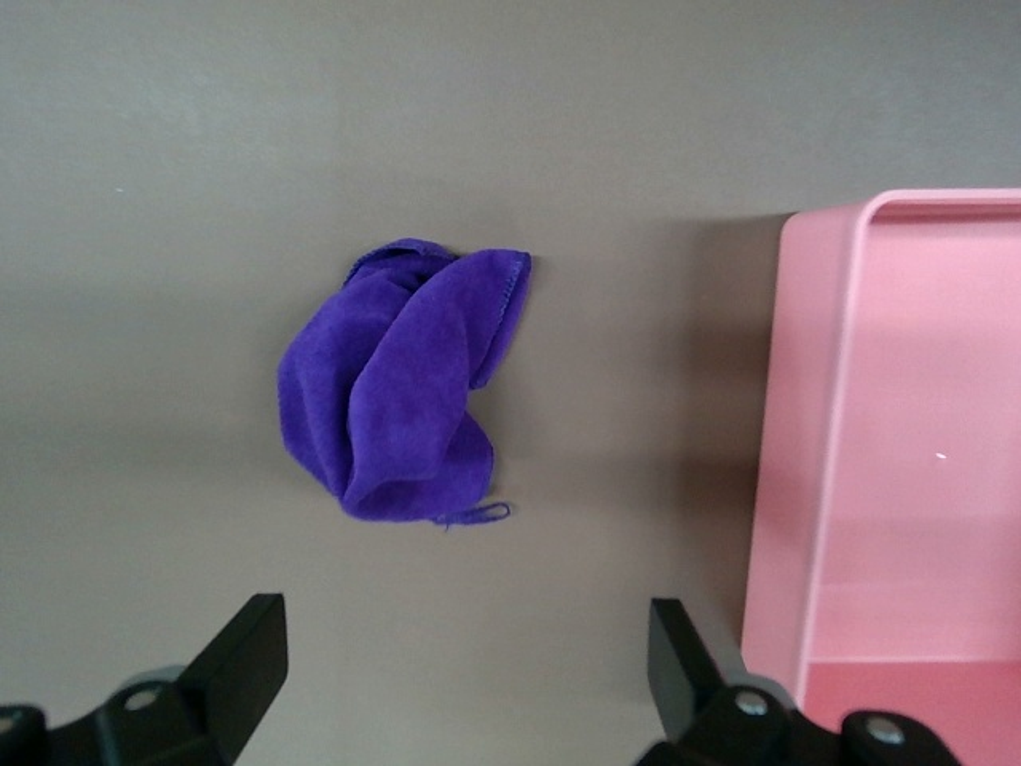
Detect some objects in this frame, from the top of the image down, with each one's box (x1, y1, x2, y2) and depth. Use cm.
pink plastic bin: [743, 190, 1021, 766]; 40.0 cm
purple cloth: [278, 239, 531, 523]; 29.6 cm

